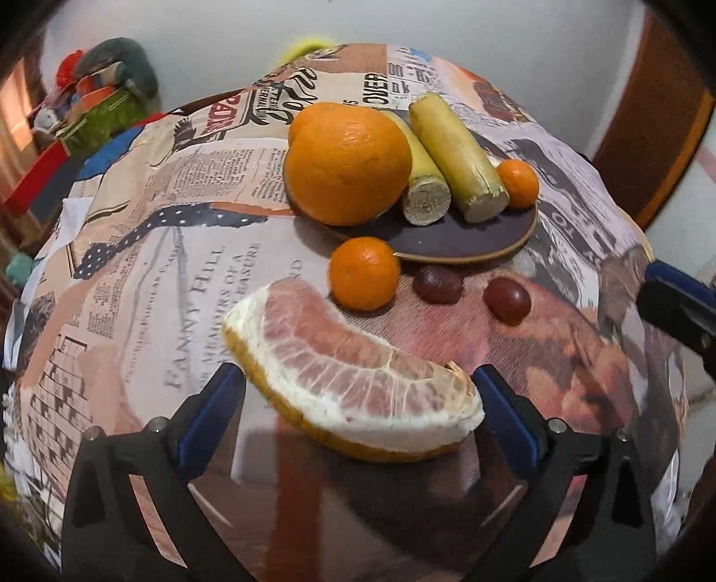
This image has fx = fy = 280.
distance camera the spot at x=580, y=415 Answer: 0.095 m.
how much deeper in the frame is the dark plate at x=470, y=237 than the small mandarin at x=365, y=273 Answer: 0.047 m.
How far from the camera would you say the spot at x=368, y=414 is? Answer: 0.085 m.
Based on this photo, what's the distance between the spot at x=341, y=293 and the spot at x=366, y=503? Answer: 0.090 m.
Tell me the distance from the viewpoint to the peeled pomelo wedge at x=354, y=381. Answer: 0.093 m.
